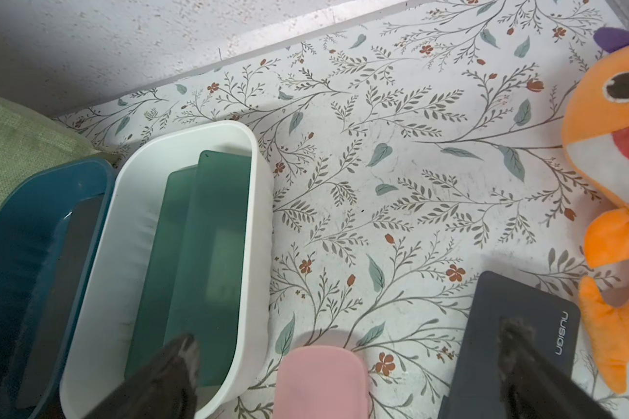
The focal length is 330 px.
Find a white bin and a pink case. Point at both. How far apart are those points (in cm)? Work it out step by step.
White bin: pixel (94, 373), depth ≈ 27.4 cm
Pink case: pixel (320, 391), depth ≈ 26.3 cm
Difference across the image ≈ 19.2 cm
Depth difference = 27.4 − 26.3 = 1.1 cm
Total distance = √(difference across the image² + depth difference²) = √(19.2² + 1.1²) = 19.2 cm
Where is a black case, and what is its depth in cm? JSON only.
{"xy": [473, 413], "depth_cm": 22.2}
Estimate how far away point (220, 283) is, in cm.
28.9
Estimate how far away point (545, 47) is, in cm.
35.9
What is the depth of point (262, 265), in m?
0.295
